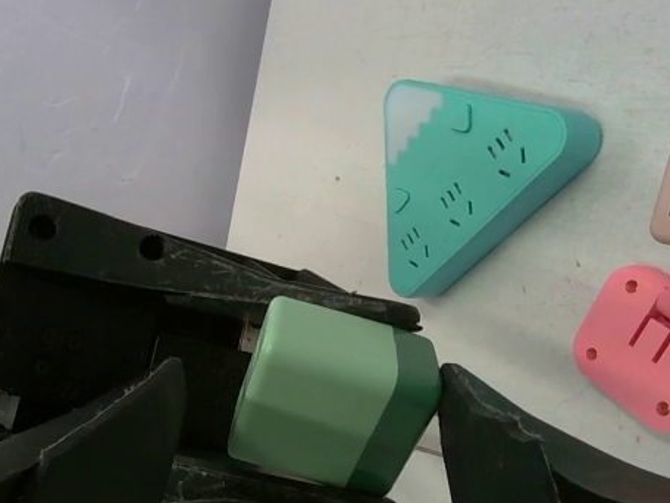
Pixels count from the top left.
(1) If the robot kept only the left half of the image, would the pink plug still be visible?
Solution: no
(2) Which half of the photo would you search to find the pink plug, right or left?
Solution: right
